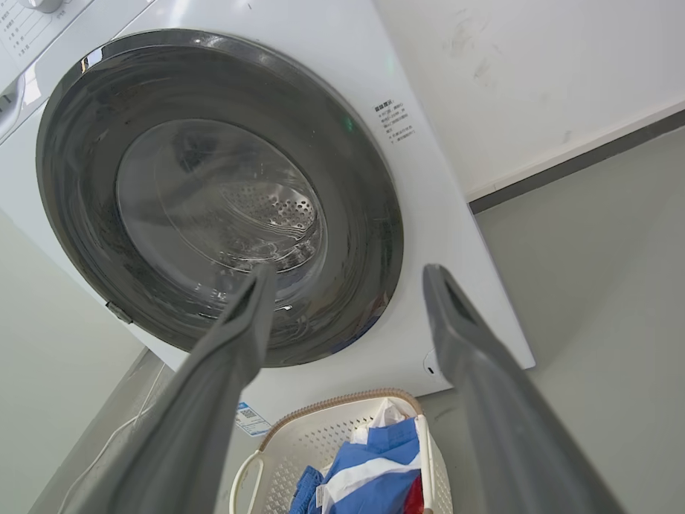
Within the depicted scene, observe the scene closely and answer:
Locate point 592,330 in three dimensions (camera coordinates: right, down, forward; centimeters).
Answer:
(43.6, 12.9, 63.1)

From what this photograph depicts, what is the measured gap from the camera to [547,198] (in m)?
0.979

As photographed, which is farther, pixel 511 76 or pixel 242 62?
pixel 511 76

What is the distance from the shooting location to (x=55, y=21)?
1.276 feet

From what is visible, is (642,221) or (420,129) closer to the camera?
(420,129)

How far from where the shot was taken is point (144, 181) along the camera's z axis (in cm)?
51.3

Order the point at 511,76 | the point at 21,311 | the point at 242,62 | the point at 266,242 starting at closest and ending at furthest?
the point at 242,62 < the point at 266,242 < the point at 511,76 < the point at 21,311

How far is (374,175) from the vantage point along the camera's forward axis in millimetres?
393

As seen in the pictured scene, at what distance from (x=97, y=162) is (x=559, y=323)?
0.786 metres

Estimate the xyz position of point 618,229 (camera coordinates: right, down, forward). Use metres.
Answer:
(0.590, -0.059, 0.769)

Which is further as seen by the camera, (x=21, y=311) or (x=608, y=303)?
(x=21, y=311)

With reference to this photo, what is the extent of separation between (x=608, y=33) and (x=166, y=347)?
1165mm

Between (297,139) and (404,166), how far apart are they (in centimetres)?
12.9

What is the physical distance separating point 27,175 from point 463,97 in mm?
914

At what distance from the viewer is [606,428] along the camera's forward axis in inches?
20.01

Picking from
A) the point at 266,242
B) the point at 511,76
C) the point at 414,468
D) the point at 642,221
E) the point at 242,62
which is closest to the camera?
the point at 242,62

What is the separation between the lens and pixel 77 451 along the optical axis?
3.647 feet

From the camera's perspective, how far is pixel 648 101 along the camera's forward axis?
882 mm

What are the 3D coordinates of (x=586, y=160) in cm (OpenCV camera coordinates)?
(66.1, -26.3, 97.6)

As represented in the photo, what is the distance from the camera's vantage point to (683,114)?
88.7cm

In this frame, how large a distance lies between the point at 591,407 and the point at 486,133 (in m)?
0.707

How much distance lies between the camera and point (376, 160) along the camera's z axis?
386 mm

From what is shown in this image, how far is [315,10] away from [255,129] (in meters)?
0.135
